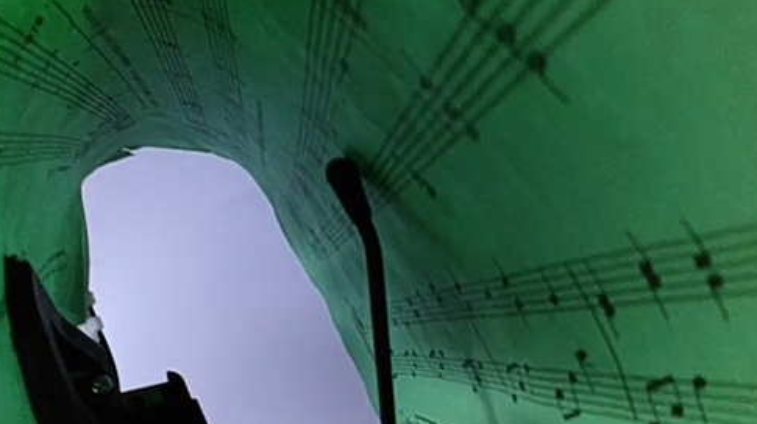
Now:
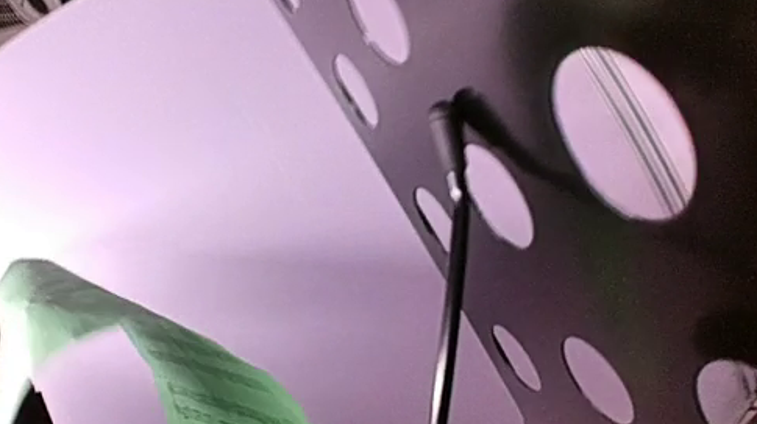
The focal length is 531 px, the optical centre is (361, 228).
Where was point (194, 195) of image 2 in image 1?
[163, 249]
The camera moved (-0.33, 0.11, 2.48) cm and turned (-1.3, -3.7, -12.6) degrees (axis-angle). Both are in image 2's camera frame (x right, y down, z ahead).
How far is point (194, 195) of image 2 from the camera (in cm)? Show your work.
In image 1: (163, 249)
Lens distortion: too large to triangulate
Estimated depth ≈ 51.4 cm
